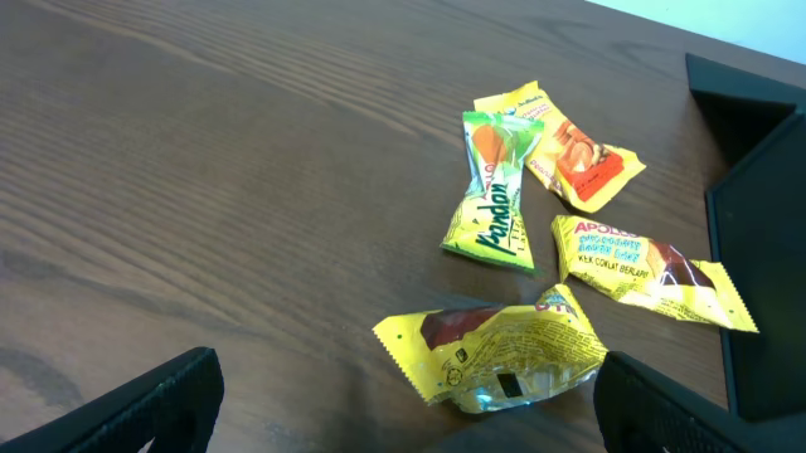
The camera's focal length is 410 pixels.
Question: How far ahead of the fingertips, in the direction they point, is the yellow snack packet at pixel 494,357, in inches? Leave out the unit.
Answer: 2.6

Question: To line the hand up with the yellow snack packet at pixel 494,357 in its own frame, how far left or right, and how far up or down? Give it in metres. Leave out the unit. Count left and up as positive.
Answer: -0.040, -0.060

